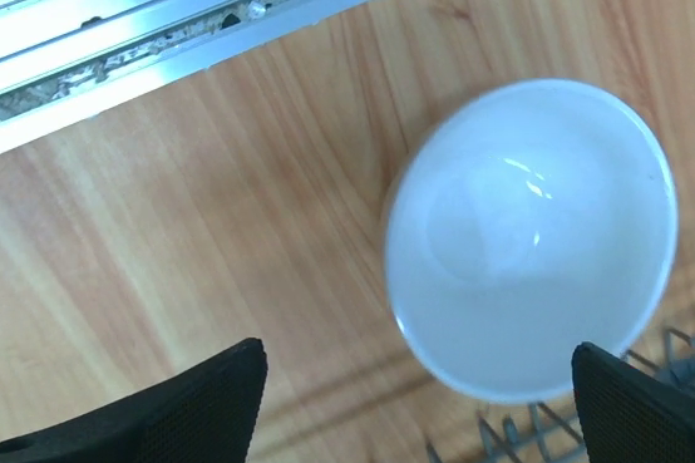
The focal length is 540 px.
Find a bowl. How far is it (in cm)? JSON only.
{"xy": [532, 212], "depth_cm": 24.6}
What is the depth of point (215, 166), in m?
0.207
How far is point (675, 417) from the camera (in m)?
0.091
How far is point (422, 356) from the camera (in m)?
0.183
